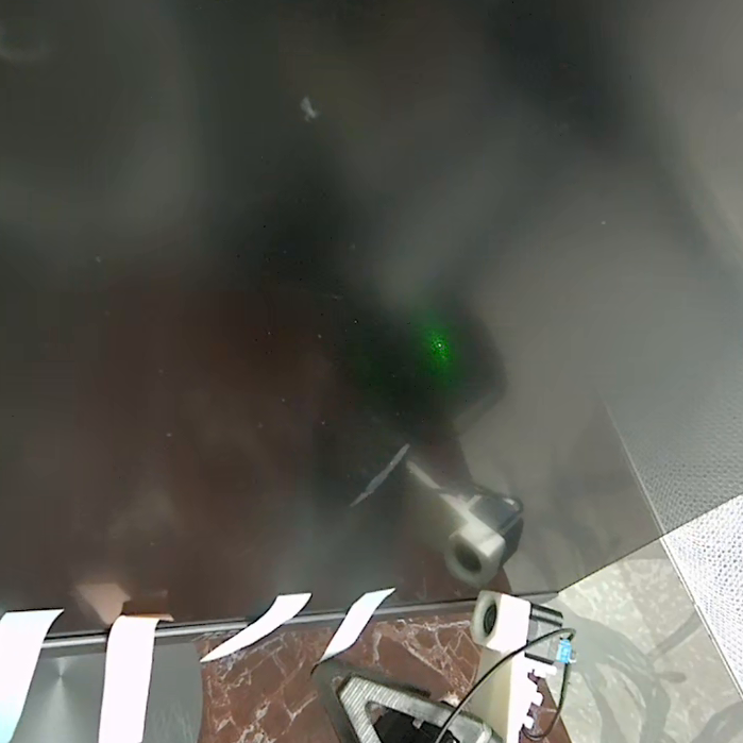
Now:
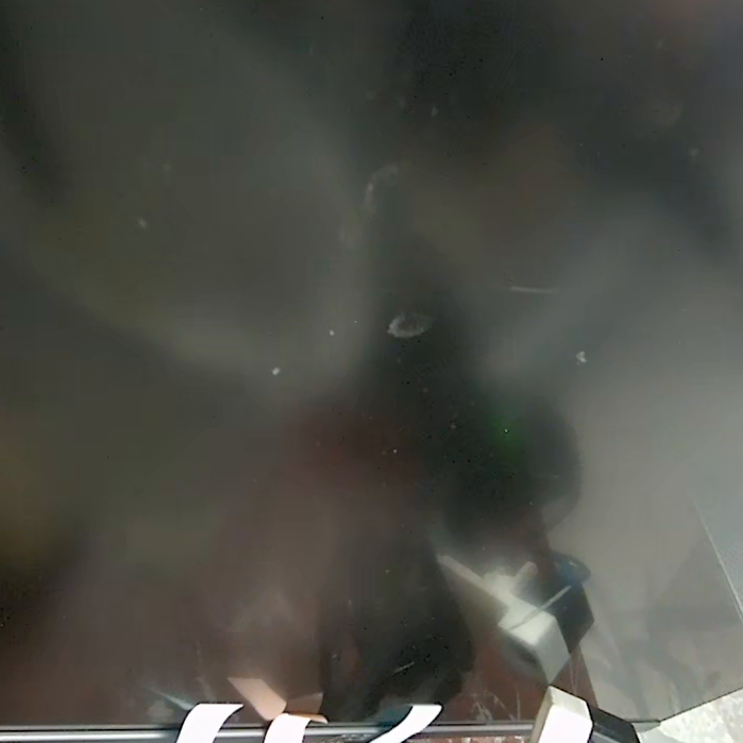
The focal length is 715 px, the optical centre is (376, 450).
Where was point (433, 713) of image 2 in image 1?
[301, 601]
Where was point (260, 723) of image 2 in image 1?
[99, 628]
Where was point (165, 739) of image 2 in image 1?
out of view
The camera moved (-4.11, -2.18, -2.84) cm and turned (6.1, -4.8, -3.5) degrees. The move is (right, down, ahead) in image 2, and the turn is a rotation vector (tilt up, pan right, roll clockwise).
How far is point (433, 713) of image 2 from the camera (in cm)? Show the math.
Match in image 1: (301, 601)
Lens distortion: small, but non-square pixels can throw off triangulation
Estimated depth ≈ 35.6 cm
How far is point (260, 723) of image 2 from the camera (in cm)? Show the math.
Match in image 1: (99, 628)
Lens distortion: small, but non-square pixels can throw off triangulation
Estimated depth ≈ 30.8 cm
